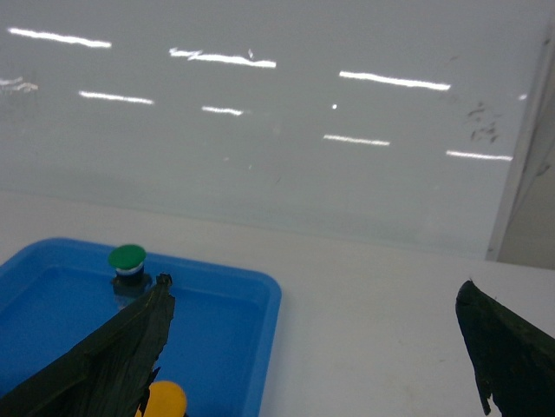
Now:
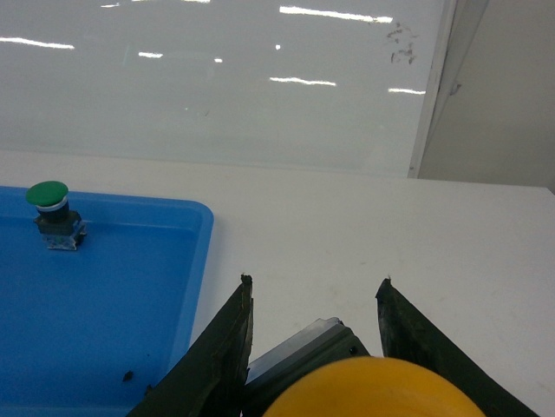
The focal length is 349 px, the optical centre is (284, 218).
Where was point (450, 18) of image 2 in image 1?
[538, 99]
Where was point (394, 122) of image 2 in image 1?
[472, 201]
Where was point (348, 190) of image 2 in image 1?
[420, 270]
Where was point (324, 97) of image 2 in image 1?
[398, 172]
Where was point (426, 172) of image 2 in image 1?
[506, 255]
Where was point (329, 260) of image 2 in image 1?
[402, 351]
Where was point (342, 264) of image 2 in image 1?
[417, 358]
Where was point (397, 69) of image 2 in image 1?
[478, 148]
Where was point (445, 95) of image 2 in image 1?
[531, 175]
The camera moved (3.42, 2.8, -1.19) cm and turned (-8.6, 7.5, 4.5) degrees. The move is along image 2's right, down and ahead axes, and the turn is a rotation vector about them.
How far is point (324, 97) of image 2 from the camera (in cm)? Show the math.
Same point in image 1: (398, 172)
Lens distortion: small
Corrected for the turn = (398, 172) rotated by (8.6, -7.5, -4.5) degrees = (346, 113)
Shift in x = 346 - 324 = 22 px
Pixels from centre = 346 - 284 = 62 px
Depth = (focal length * move right - pixels from centre * move ahead) / shift = (349 * 3.42 - 62 * (-1.19)) / 22 = (1193.58 - (-73.78)) / 22 = 1267.36 / 22 = 57.6 cm
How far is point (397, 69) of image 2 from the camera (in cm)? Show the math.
Same point in image 1: (478, 148)
Lens distortion: small
Corrected for the turn = (478, 148) rotated by (8.6, -7.5, -4.5) degrees = (421, 84)
Shift in x = 421 - 397 = 24 px
Pixels from centre = 421 - 284 = 137 px
Depth = (focal length * move right - pixels from centre * move ahead) / shift = (349 * 3.42 - 137 * (-1.19)) / 24 = (1193.58 - (-163.03)) / 24 = 1356.61 / 24 = 56.5 cm
